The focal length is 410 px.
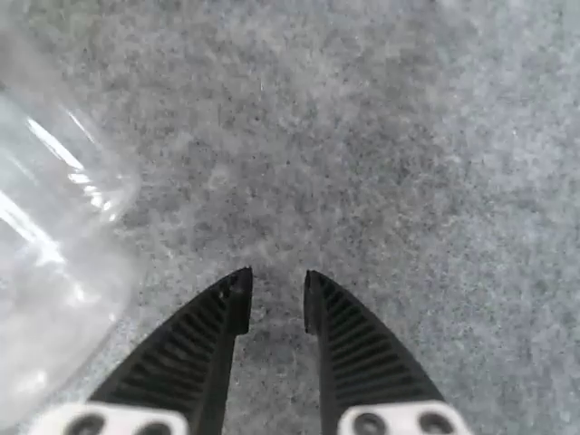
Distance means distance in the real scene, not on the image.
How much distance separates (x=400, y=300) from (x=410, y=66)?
0.274 feet

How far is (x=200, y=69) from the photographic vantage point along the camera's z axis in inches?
5.46

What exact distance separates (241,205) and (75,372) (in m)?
0.072

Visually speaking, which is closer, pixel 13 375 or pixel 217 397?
pixel 217 397

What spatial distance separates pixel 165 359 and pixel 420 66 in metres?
0.127

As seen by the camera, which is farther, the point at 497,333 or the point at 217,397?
the point at 497,333

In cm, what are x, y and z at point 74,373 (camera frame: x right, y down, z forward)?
(-6.9, 4.8, 12.6)

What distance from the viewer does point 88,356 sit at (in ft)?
0.417

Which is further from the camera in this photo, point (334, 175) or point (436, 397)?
point (334, 175)

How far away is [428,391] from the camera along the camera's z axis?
9.3cm

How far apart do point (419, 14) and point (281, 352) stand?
12.9 centimetres

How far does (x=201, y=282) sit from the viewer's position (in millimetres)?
134

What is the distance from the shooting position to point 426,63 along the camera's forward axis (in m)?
0.149

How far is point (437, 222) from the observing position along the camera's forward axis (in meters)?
0.146

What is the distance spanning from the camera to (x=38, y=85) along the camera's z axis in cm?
13.1

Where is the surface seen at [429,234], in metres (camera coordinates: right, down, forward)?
(0.047, 0.006, 0.146)

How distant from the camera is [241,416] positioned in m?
0.134

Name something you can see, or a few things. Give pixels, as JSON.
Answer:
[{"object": "clear bottle", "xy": [44, 272]}]
